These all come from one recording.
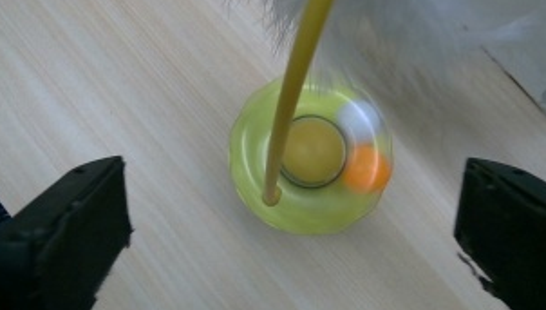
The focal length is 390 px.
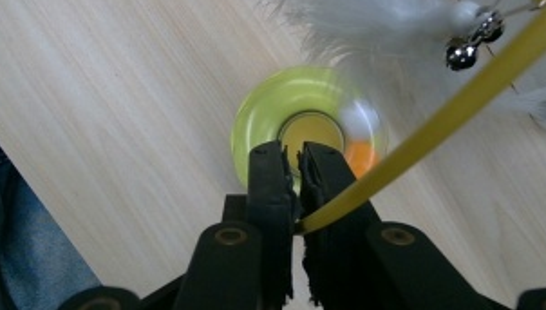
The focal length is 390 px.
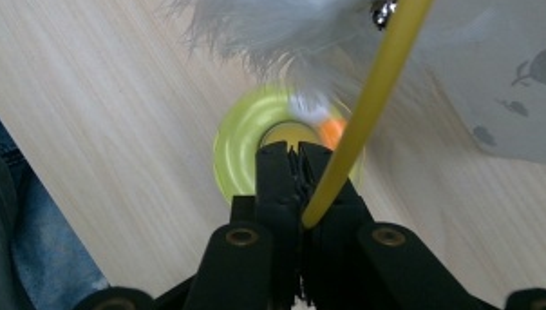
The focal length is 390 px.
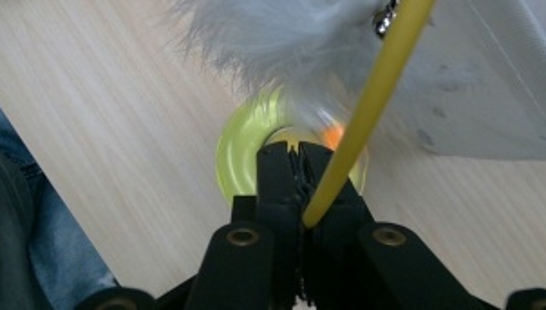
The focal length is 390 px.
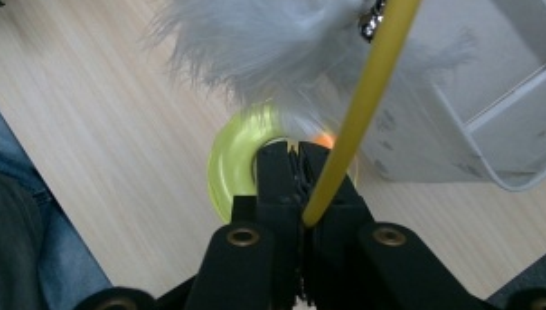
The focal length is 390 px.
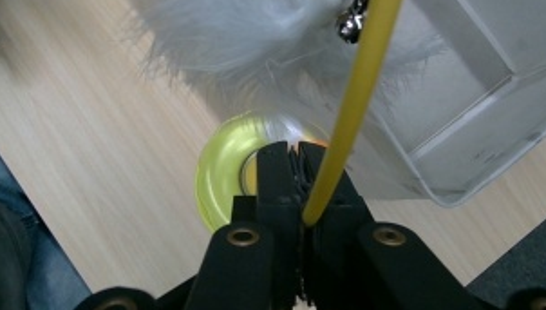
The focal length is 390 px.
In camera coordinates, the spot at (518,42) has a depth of 48 centimetres.
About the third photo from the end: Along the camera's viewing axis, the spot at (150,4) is 36 centimetres out.
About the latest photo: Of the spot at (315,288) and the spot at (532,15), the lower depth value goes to the spot at (315,288).
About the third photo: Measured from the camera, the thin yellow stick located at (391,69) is 6 centimetres away.
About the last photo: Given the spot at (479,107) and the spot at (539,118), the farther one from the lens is the spot at (479,107).
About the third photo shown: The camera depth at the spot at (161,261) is 32 centimetres.
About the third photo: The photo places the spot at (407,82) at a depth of 31 centimetres.
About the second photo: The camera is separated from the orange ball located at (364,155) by 22 centimetres.
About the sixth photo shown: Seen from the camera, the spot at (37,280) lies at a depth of 48 centimetres.
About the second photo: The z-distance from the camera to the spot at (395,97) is 26 centimetres.
